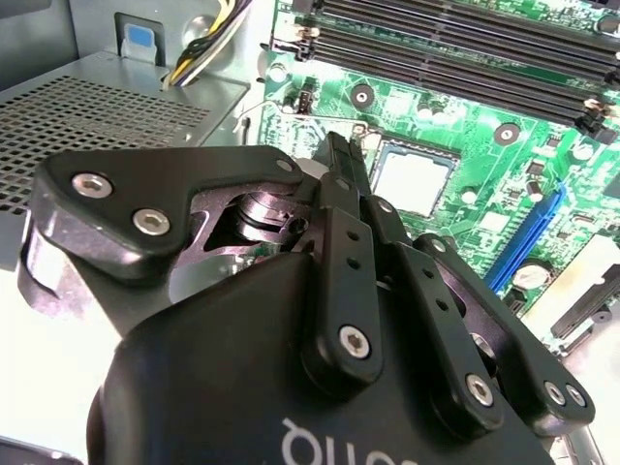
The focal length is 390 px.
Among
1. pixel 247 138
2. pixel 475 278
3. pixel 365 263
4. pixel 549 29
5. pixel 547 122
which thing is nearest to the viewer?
pixel 365 263

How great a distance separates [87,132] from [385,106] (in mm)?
134

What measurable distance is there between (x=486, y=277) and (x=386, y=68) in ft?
0.49

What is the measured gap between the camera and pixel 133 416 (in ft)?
0.17

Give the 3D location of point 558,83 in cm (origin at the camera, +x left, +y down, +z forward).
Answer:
(-11.4, -6.7, 17.2)

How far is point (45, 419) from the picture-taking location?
14.0cm

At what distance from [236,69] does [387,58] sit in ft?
0.26

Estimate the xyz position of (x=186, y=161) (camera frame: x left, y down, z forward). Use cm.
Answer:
(3.0, -1.7, 9.5)

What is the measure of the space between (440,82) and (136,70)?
0.500 ft

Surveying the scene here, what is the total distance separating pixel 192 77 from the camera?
0.19 m

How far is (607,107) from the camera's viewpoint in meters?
0.17

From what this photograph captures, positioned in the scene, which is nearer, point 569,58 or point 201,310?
point 201,310

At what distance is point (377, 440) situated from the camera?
2.45 inches

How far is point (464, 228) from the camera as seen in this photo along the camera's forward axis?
0.755 ft

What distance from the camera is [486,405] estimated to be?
0.232 ft

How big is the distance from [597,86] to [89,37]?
253mm

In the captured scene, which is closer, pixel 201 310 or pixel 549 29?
pixel 201 310

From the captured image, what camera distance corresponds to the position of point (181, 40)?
0.653ft

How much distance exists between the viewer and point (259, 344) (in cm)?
6.8

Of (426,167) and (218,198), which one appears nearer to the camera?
(218,198)

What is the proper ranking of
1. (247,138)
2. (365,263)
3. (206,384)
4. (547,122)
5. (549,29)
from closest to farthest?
(206,384)
(365,263)
(549,29)
(547,122)
(247,138)

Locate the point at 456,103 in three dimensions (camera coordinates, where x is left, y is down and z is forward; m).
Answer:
(-0.073, -0.062, 0.187)

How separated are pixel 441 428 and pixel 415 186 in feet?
0.52
